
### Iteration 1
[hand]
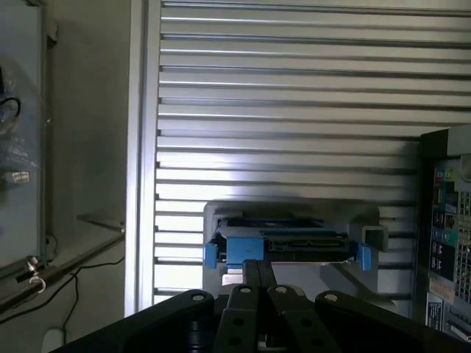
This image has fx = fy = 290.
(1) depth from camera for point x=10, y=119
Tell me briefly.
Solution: The camera's distance to point x=10, y=119 comes out to 104.2 cm.
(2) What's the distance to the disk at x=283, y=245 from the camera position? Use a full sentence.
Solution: The distance from the camera to the disk at x=283, y=245 is 20.6 cm.

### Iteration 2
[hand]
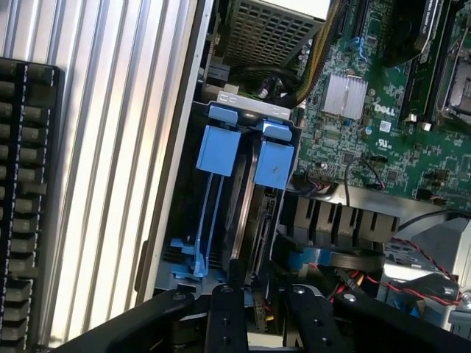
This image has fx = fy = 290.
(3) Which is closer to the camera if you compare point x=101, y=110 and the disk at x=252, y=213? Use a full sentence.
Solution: Of the two, point x=101, y=110 and the disk at x=252, y=213, the one nearest the camera is the disk at x=252, y=213.
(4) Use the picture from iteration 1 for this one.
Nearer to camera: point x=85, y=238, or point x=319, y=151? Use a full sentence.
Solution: Comparing point x=85, y=238 and point x=319, y=151, the smaller distance from the camera belongs to point x=319, y=151.

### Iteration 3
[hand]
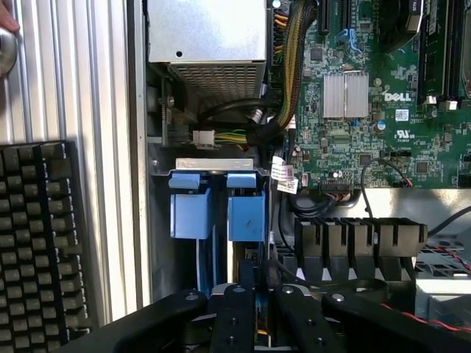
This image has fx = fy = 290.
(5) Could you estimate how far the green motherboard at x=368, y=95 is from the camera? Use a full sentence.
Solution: The green motherboard at x=368, y=95 appears at a camera distance of 29.2 cm.
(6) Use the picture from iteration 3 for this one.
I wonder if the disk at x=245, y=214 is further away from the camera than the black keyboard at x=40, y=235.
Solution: no
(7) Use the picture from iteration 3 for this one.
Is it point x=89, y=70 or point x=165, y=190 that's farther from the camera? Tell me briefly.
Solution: For point x=89, y=70 versus point x=165, y=190, the deeper object is point x=89, y=70.
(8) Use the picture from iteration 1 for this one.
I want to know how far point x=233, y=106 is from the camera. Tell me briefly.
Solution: Point x=233, y=106 sits 36.0 cm from the camera.
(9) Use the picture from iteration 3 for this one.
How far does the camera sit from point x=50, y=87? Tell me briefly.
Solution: Point x=50, y=87 is at a depth of 32.9 cm.
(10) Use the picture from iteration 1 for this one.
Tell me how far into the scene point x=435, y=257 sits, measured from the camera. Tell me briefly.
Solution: The camera depth at point x=435, y=257 is 33.2 cm.
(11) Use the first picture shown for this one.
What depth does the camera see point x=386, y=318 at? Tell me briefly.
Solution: The range from the camera to point x=386, y=318 is 8.8 cm.
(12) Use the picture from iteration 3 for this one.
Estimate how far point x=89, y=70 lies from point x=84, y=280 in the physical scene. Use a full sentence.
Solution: Point x=89, y=70 lies at a distance from point x=84, y=280 of about 24.0 cm.
